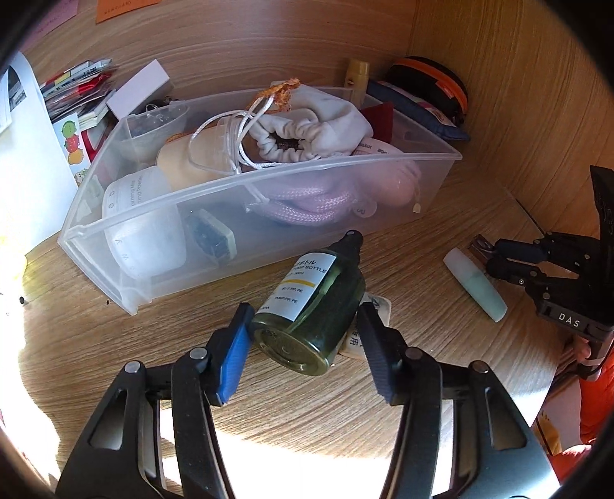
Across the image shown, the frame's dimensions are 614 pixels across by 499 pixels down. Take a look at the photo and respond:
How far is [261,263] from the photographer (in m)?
0.157

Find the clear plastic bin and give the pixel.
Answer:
[265,188]

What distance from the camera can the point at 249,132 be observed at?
152 millimetres

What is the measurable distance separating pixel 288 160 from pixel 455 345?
0.173 metres

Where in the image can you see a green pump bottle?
(315, 307)

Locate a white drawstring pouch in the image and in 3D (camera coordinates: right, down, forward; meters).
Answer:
(311,131), at (0.002, -0.076, 0.139)

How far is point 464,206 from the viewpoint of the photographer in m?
0.232

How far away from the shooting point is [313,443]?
9.3 cm

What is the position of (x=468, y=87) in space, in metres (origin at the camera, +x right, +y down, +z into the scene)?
(0.276, -0.278, 0.262)

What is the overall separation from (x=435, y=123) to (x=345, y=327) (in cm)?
30.3

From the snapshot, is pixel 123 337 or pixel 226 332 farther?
pixel 123 337

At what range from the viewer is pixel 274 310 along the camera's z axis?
95 millimetres

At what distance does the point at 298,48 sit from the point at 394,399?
1.354ft

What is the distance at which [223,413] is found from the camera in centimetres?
9.8

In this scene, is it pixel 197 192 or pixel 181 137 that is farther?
pixel 181 137

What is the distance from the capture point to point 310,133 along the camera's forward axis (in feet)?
0.457

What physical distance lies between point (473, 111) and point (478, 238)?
0.267 metres

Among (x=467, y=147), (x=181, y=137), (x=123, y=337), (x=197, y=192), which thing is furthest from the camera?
(x=467, y=147)

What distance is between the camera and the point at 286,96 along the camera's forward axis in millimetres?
103

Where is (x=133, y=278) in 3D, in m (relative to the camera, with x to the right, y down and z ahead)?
(-0.099, 0.016, 0.108)
